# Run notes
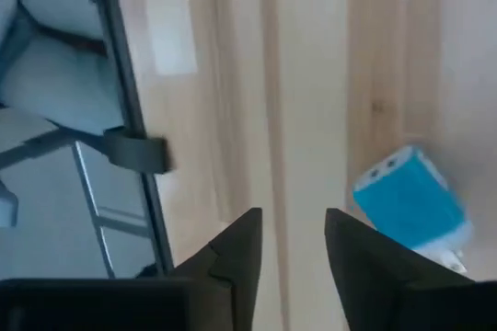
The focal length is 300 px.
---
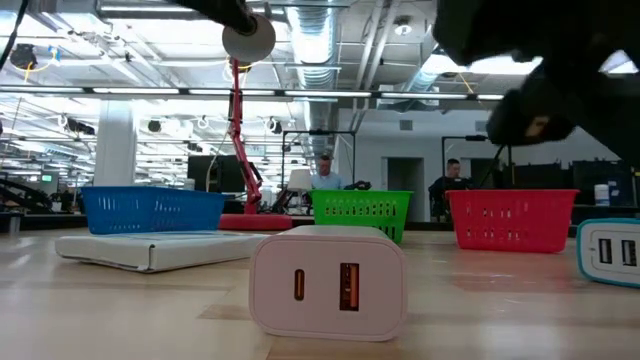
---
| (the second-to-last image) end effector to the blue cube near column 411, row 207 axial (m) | 0.011 |
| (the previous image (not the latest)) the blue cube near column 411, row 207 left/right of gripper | right |
